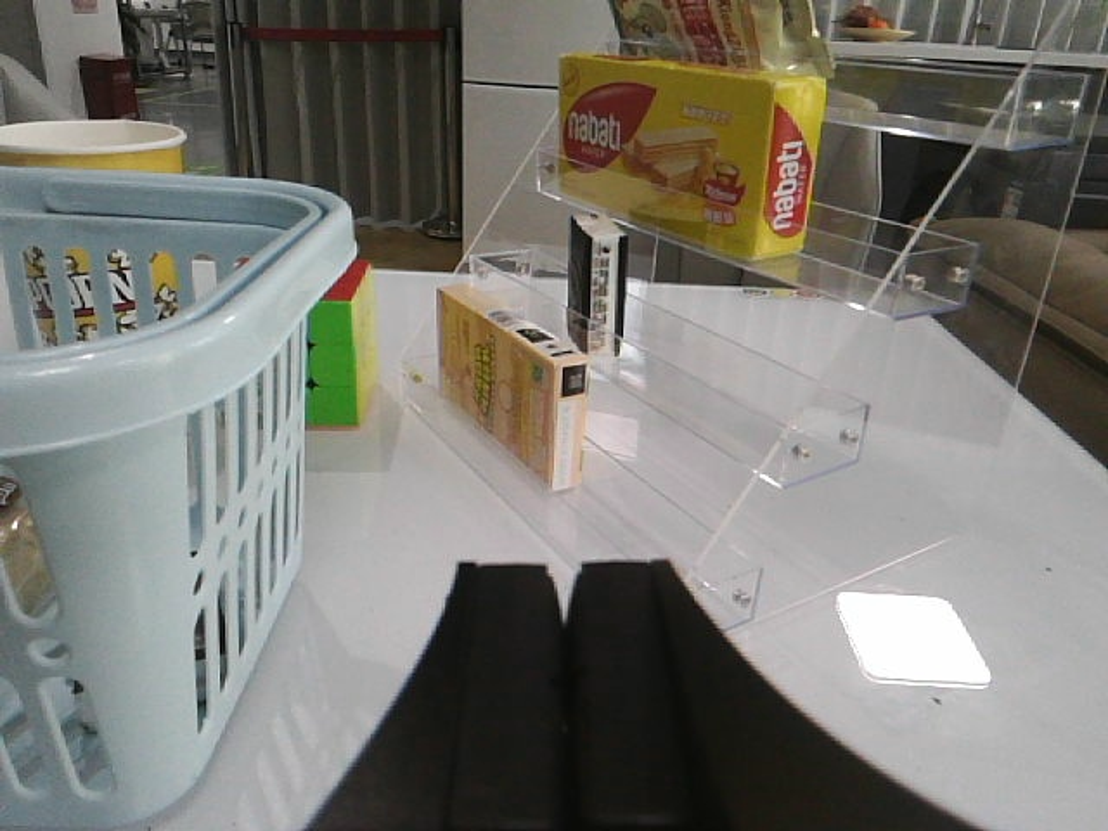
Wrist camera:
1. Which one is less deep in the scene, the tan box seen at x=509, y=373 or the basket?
basket
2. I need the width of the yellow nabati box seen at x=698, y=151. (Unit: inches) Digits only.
3.6
